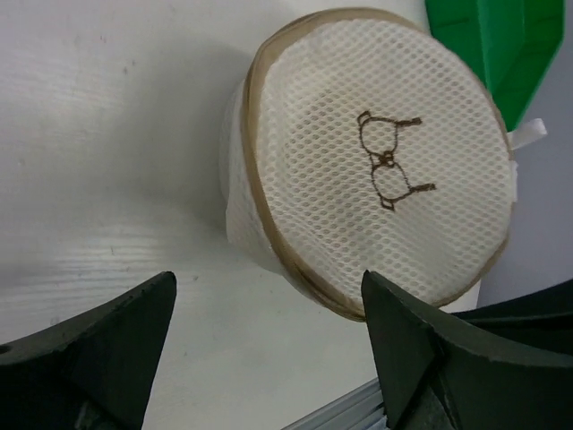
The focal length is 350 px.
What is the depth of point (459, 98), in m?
0.202
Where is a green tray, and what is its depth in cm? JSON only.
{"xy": [508, 39], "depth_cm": 59.5}
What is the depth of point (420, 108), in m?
0.198
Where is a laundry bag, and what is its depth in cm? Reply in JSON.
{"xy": [367, 152], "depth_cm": 18.8}
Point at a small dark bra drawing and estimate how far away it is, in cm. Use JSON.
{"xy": [387, 174], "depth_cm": 18.9}
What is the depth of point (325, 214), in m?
0.178
